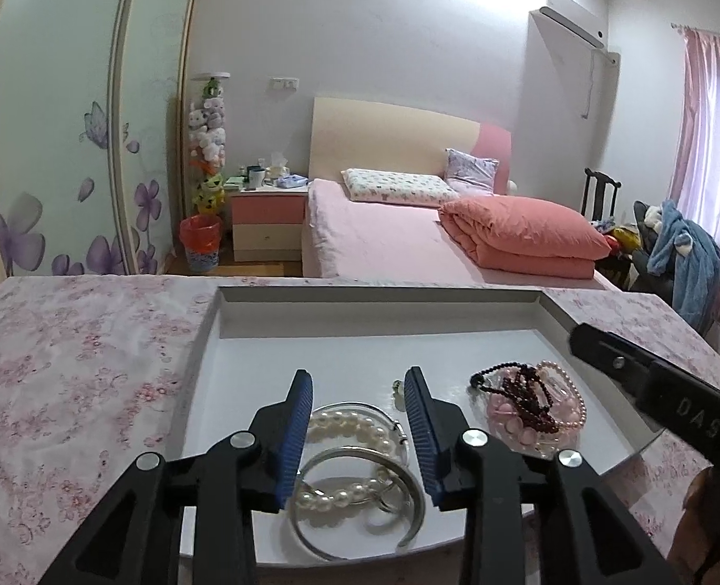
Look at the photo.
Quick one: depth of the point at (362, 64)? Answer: 174.1 centimetres
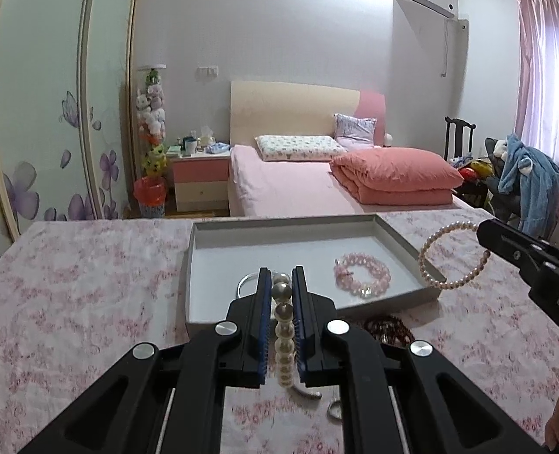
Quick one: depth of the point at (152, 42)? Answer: 165.5 centimetres
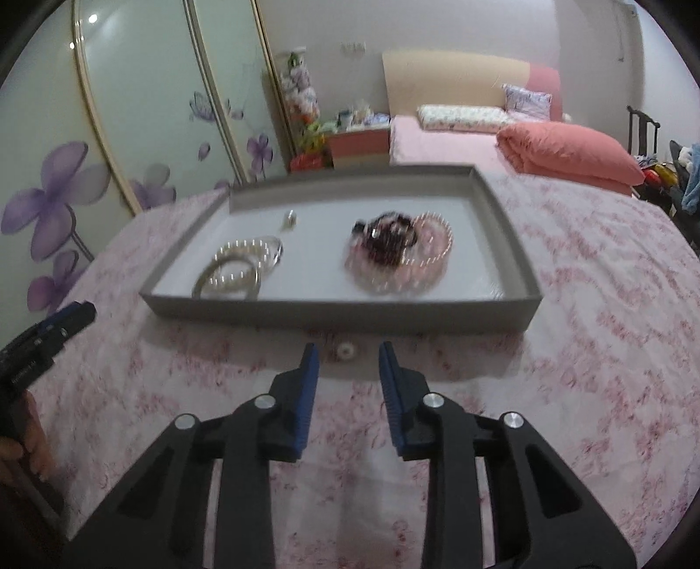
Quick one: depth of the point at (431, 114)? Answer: 144.2 centimetres
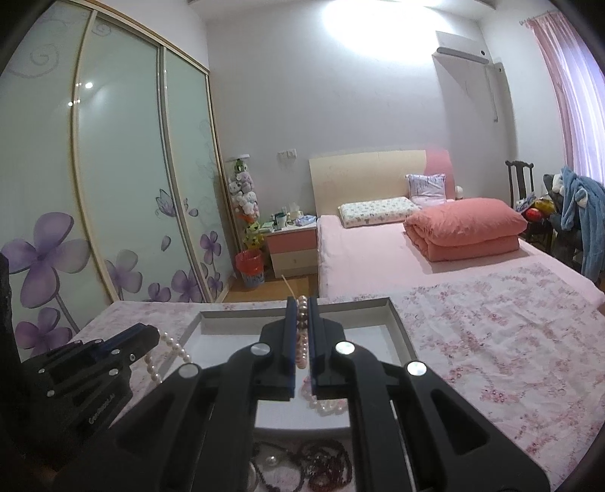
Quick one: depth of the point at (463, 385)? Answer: 18.4 centimetres
